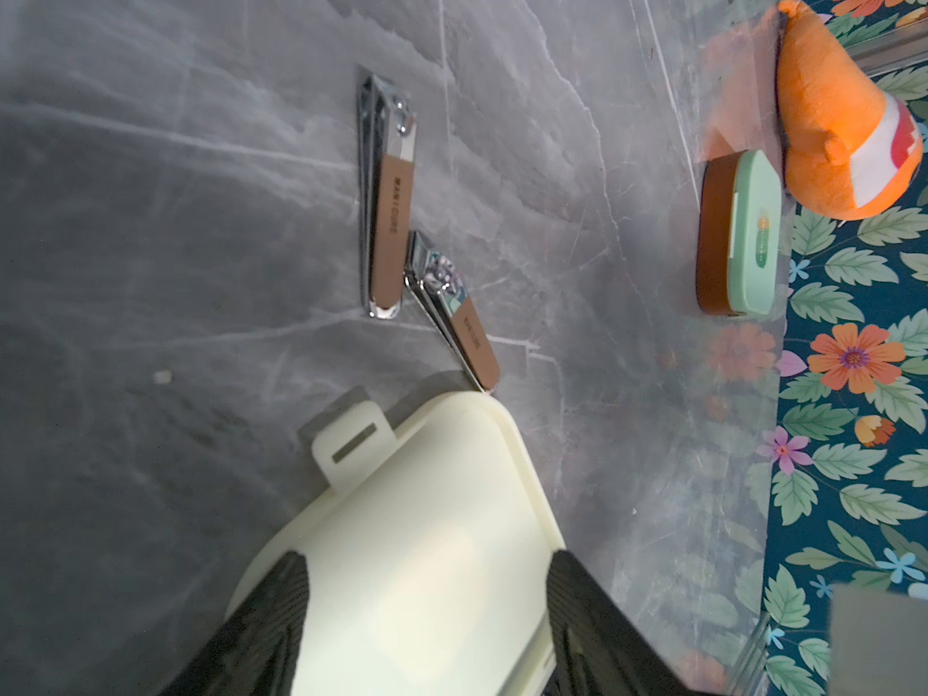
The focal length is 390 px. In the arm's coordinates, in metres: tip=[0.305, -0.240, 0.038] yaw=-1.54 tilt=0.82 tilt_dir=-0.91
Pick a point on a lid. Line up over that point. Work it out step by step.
Lid: pixel (420, 481)
Where the gripper would land: (380, 533)
Gap right in the image ≈ 0.015 m
Gap up in the image ≈ 0.012 m
Image right, in the arm's axes = (cos(yaw), sin(yaw)) = (cos(-1.54), sin(-1.54)) = (0.031, -1.000)
Image up, in the arm's axes = (-sin(yaw), cos(yaw)) = (1.000, 0.031)
Move = gap right × image right + gap up × image up = 0.015 × (0.031, -1.000) + 0.012 × (1.000, 0.031) = (0.012, -0.015) m
Target = tip + move = (0.305, -0.240) + (0.012, -0.015) = (0.317, -0.255) m
Length of the move = √(0.012² + (-0.015)²) = 0.019 m
Lined up to begin with (within 0.02 m)? 0.019 < 0.02, so yes
